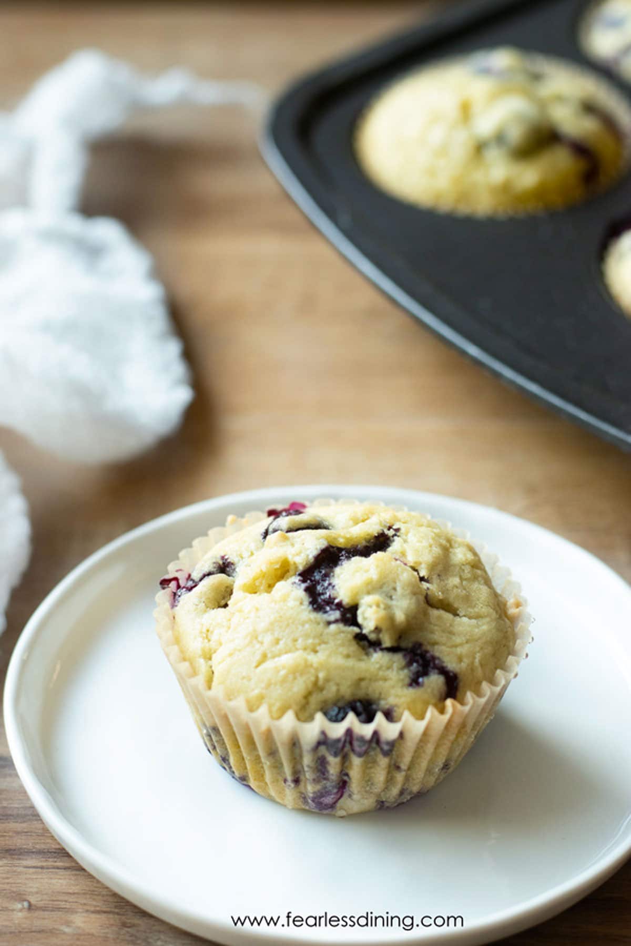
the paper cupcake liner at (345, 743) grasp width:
6 centimetres
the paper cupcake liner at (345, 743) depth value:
30 centimetres
